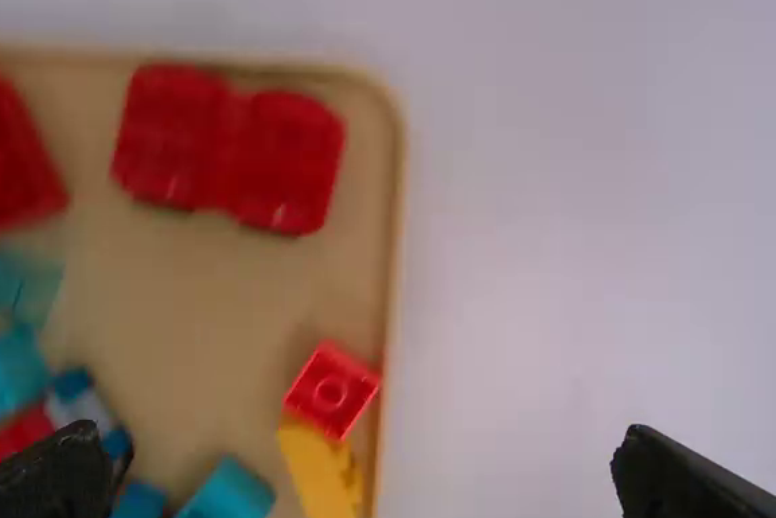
Estimate how much forward motion is left before the fingertips draw level with the yellow block at (318, 490). [cm] Leave out the unit. Answer: 8.7
tool tip to the small red block at (332, 390), distance please
[cm] Leave out the unit. Answer: 13.8
Move the end effector until it points at the yellow block at (318, 490) — how far in each direction, sideways and vertical (cm)? Leave out the unit. Count left and down as positive. Answer: 1.7, 11.1
